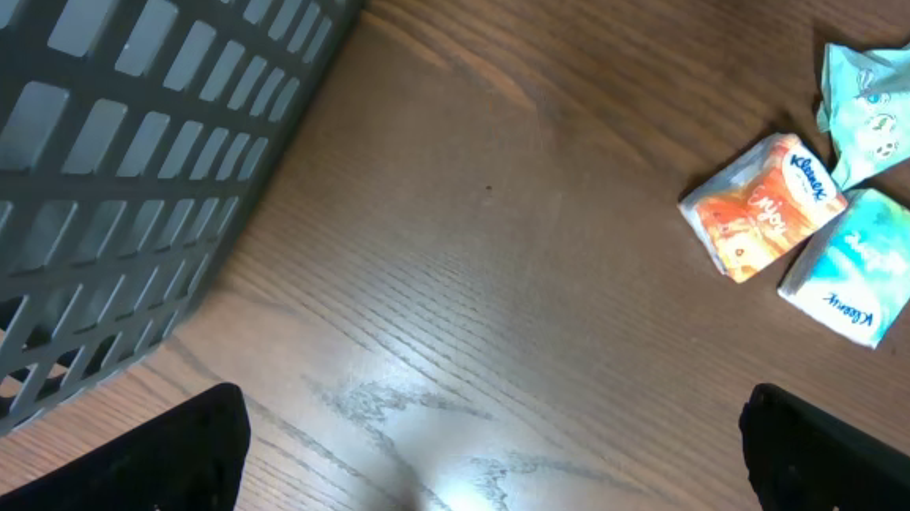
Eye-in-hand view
Does reaching the green packet near <904, 96> mean moving the hand left or right? Tell me briefly.
=> Right, no doubt.
How much more forward travel do the fingers need to be level with the orange packet near <772, 199>? Tell me briefly.
=> 182 mm ahead.
Say whether the teal Kleenex pack near <861, 265> is less than 180 mm from the pincer tips. (Y/N)
=> N.
Measured only along the gripper's pointing direction, how far away from the fingertips is the green packet near <904, 96>? Tell me briefly.
=> Around 196 mm forward.
How far left or right of the fingertips is the orange packet near <772, 199>? Answer in a sentence.
=> My estimate is 151 mm to the right.
